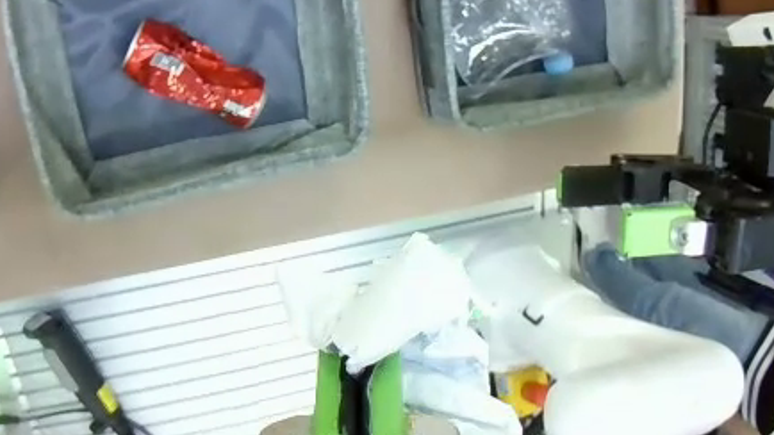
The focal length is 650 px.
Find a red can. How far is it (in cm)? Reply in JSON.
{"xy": [170, 65], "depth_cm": 52.9}
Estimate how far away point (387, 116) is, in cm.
64.7
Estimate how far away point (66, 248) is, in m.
0.606
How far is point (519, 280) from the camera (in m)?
0.820
